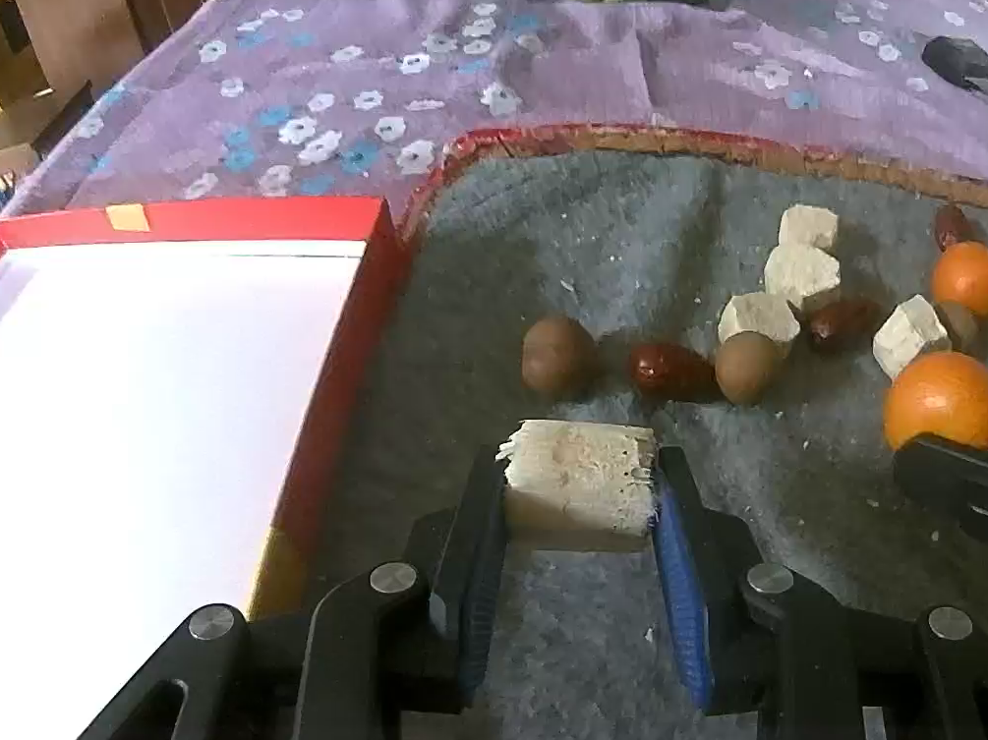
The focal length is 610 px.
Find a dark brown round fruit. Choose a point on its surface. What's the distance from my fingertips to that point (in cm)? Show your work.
Where the fingertips would meet: pixel (576, 480), depth: about 13.1 cm
Dark brown round fruit: pixel (559, 352), depth: about 17.9 cm
Ahead = object depth - fingertip depth = 17.9 - 13.1 = 4.8 cm
Right of the fingertips: about -0.5 cm
Down from the fingertips: about -2.6 cm
Distance = sqrt(ahead^2 + right^2 + down^2) = sqrt(4.8^2 + (-0.5)^2 + (-2.6)^2) = 5.5 cm
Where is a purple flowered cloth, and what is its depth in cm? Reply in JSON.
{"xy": [286, 90], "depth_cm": 31.8}
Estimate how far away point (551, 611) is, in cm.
14.4
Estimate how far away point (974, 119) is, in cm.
33.5
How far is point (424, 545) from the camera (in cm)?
8.9
